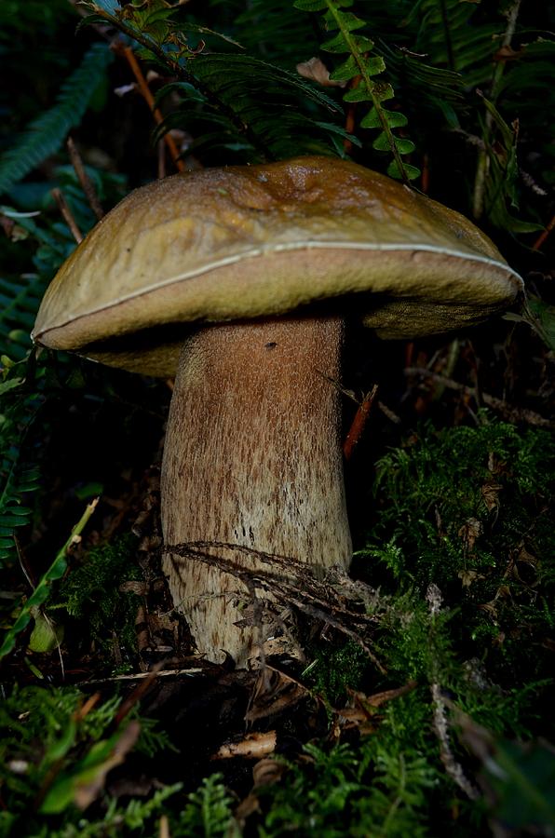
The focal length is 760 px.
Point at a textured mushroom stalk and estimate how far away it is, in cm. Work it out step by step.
Location: (251, 466)
Edges: (221, 658), (277, 320)
Size in the image = √((277 - 221)² + (658 - 320)²) = 343 px
Real size ≈ 11.5 cm
Distance = focal length × real size / size in the image = 760 × 11.5 / 343 = 25.5 cm
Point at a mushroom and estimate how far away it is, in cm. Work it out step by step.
Location: (261, 350)
Edges: (197, 644), (324, 160)
Size in the image = √((324 - 197)² + (644 - 160)²) = 500 px
Real size ≈ 15.6 cm
Distance = focal length × real size / size in the image = 760 × 15.6 / 500 = 23.7 cm
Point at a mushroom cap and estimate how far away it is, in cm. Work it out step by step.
Location: (267, 261)
Edges: (51, 283), (491, 242)
Size in the image = √((491 - 51)² + (283 - 242)²) = 442 px
Real size ≈ 12.2 cm
Distance = focal length × real size / size in the image = 760 × 12.2 / 442 = 21.0 cm
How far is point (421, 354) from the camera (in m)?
0.346
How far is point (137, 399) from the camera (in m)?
0.347
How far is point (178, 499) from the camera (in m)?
0.262
